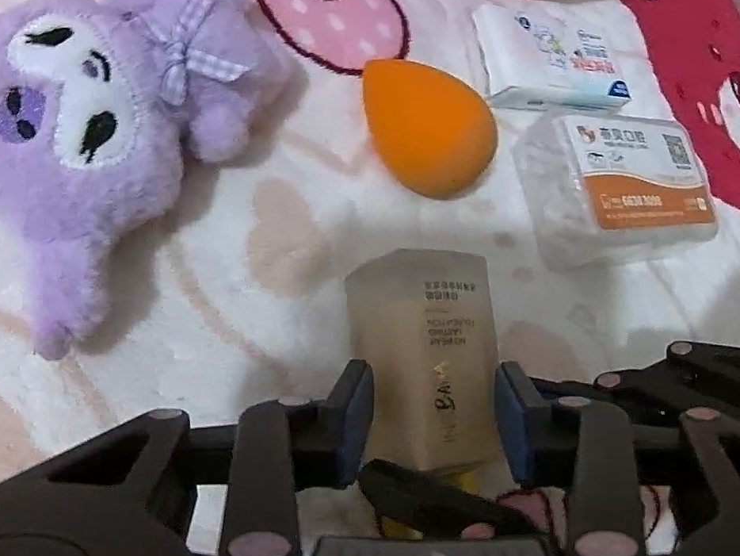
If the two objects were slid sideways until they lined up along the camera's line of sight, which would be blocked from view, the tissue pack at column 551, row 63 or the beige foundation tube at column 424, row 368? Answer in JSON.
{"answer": "the tissue pack"}
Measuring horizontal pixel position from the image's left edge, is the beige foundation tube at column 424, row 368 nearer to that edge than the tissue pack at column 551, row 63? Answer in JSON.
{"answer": "yes"}
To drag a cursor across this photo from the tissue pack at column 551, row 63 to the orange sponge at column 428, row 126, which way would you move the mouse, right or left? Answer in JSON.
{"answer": "left"}
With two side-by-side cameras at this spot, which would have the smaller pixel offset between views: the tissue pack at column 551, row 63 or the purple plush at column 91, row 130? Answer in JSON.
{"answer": "the tissue pack"}
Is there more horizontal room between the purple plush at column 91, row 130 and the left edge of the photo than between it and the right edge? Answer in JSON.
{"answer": "no"}
